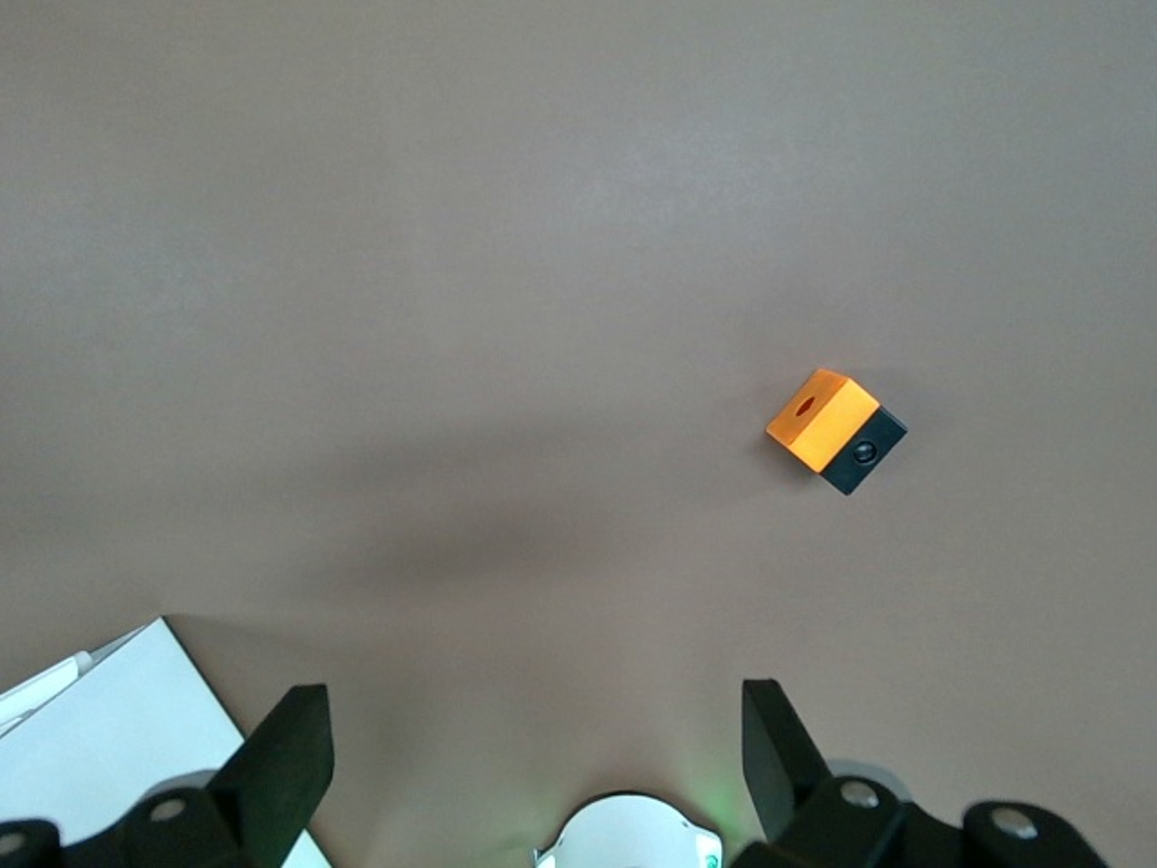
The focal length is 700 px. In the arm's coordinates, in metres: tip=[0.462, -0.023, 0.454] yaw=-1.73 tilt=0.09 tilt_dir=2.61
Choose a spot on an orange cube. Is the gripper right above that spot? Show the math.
Orange cube: pixel (832, 429)
Where the gripper would land: (581, 402)
Error right in the image ≈ 0.196 m
Error up in the image ≈ -0.013 m
Image right, in the arm's axes = (cos(yaw), sin(yaw)) = (cos(-1.73), sin(-1.73)) = (-0.159, -0.987)
Image up, in the arm's axes = (-sin(yaw), cos(yaw)) = (0.987, -0.159)
Move = error right · image right + error up · image up = 0.196 · (-0.159, -0.987) + (-0.013) · (0.987, -0.159) = (-0.044, -0.191) m
Goal = tip + move = (0.462, -0.023) + (-0.044, -0.191) = (0.418, -0.214) m
Distance to move = √((-0.044)² + (-0.191)²) = 0.196 m
Lined up (within 0.02 m)? 0.196 ≥ 0.02, so no
